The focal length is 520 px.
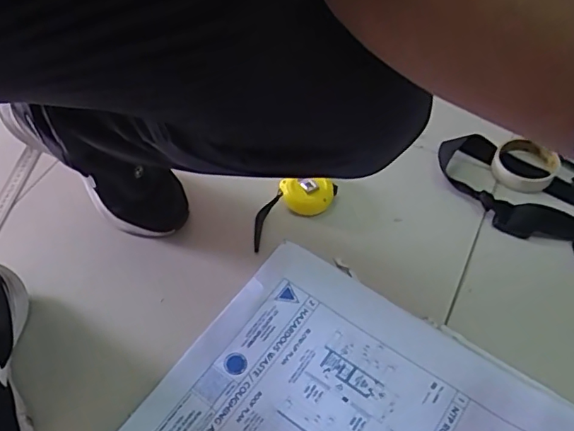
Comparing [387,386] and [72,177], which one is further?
[72,177]

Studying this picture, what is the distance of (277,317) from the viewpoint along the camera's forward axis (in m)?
0.621

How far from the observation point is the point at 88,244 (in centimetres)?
68.0

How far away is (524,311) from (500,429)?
0.204 meters

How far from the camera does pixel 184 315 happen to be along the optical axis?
0.624m

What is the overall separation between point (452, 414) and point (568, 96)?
44.8cm

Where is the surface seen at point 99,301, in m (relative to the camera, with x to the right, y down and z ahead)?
(-0.237, 0.109, 0.638)

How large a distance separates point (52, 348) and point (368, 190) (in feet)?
1.537

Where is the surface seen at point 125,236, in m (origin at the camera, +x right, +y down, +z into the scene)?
(-0.218, 0.030, 0.687)

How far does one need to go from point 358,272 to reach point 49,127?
1.335ft

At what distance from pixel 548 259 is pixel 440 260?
13.9 cm

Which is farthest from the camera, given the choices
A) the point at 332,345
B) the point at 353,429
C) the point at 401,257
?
the point at 401,257

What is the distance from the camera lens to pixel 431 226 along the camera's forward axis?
725 mm

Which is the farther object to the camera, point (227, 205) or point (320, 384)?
point (227, 205)

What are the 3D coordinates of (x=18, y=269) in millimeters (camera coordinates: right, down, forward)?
(-350, 71, 653)

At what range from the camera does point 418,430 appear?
0.544 metres

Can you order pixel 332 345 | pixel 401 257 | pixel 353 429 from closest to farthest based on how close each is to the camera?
pixel 353 429 < pixel 332 345 < pixel 401 257

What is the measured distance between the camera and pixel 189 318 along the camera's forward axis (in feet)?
2.039

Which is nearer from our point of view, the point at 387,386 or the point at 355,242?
the point at 387,386

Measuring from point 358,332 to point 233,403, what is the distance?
6.47 inches

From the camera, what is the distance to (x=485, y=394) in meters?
0.568

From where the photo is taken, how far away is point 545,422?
54.6 centimetres

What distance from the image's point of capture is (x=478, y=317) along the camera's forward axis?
28.29 inches
